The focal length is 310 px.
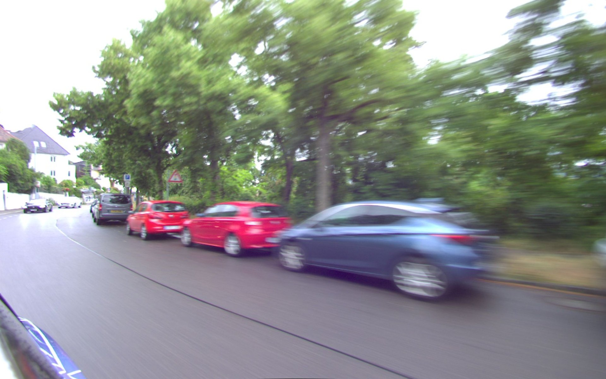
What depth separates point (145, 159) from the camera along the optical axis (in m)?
20.8

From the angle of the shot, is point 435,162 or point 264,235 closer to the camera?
point 264,235

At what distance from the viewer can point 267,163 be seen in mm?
19655

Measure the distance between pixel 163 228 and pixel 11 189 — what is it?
135 feet

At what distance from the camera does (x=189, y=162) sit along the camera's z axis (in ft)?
47.9

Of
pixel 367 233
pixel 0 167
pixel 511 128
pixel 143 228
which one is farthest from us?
pixel 0 167

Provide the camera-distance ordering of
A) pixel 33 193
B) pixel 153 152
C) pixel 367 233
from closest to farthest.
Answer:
pixel 367 233
pixel 153 152
pixel 33 193

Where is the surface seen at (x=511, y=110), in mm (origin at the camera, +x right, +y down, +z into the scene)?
(5015, -1783, 7415)

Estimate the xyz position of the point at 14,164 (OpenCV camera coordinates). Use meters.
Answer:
(-34.22, -2.84, 37.95)

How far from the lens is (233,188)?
26.3 metres

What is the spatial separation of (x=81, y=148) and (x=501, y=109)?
42793 mm

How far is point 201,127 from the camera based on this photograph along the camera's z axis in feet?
43.3

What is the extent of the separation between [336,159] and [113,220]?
538 inches

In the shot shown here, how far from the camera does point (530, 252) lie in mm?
6456

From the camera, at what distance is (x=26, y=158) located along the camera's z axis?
143 feet

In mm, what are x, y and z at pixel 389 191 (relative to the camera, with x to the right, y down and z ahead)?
(3778, 127, 13078)

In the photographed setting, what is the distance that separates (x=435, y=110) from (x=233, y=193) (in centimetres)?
2246

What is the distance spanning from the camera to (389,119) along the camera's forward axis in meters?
9.00

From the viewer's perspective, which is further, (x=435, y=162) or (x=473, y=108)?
(x=435, y=162)

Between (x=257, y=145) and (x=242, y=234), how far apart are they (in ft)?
18.3

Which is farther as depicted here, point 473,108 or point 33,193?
point 33,193

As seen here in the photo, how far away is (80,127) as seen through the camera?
1564 cm

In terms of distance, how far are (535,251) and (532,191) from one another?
4546 millimetres
